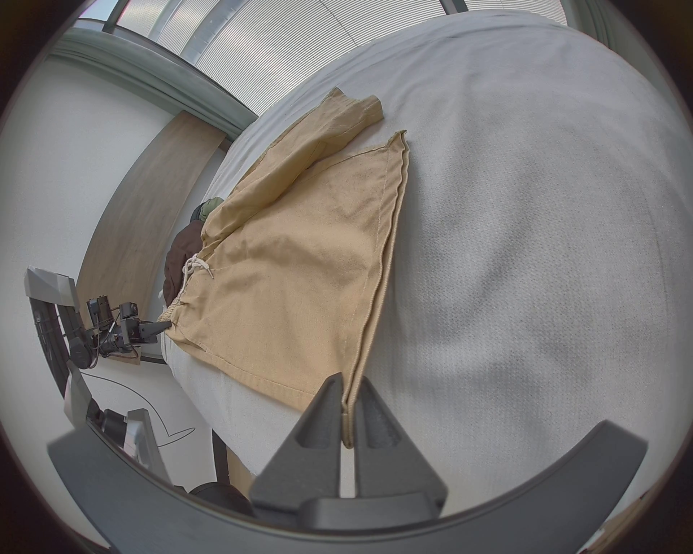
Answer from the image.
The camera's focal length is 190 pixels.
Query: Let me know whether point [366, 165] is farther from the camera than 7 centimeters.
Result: Yes
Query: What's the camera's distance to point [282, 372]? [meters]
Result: 0.148 meters
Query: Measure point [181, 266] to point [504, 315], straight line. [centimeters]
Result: 66.0 centimeters
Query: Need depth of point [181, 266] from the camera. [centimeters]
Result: 42.9 centimeters
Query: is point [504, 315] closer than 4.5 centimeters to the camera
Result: No
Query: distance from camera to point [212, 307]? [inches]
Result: 10.2 inches
